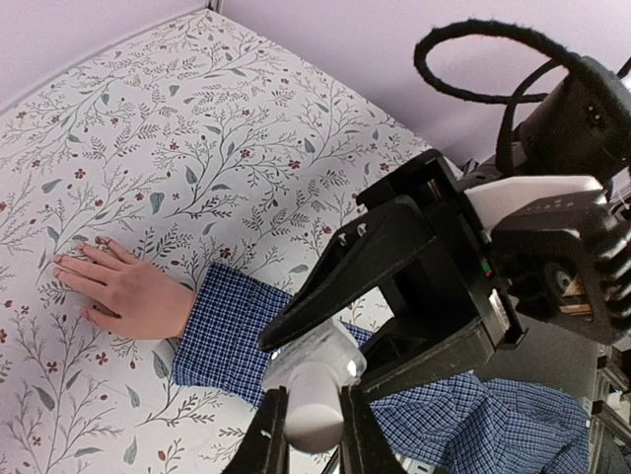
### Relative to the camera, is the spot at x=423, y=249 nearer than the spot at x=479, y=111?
Yes

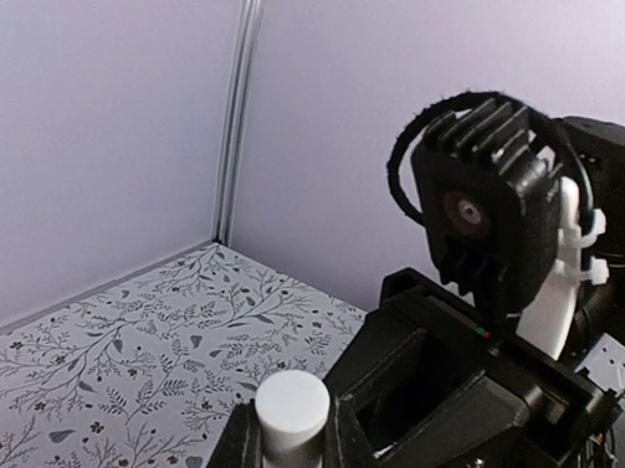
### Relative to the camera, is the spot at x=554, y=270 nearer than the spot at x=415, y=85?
Yes

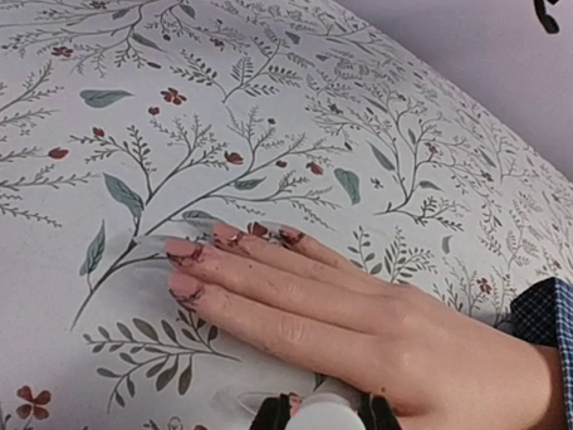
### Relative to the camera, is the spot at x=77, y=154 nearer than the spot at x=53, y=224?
No

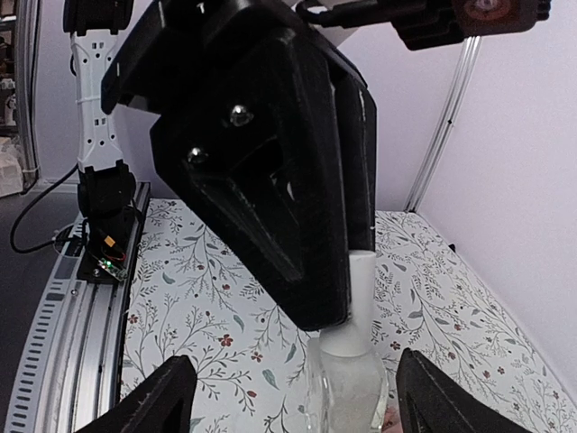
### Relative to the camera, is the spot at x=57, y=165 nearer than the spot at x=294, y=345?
No

